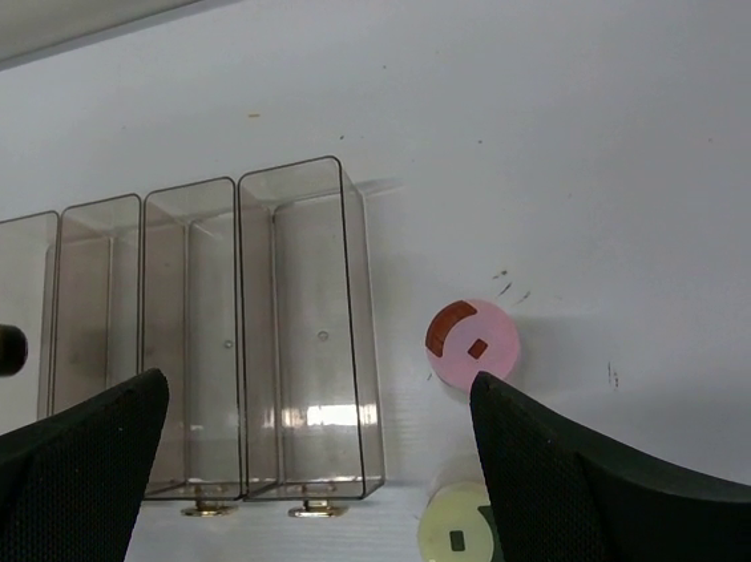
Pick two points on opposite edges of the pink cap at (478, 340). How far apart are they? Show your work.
Physical span: about 4.6 cm
Edge pixels: (428, 358), (514, 328)
Apparent span = sqrt((514 - 428)^2 + (358 - 328)^2) = 91 px
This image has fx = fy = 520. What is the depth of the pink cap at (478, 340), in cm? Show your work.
Depth = focal length * physical span / apparent span = 520 * 4.6 / 91 = 26.3 cm
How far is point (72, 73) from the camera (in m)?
0.532
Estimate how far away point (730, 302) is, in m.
0.326
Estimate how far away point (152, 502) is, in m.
0.420
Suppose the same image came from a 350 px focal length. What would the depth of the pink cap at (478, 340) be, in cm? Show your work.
Depth = focal length * physical span / apparent span = 350 * 4.6 / 91 = 17.7 cm
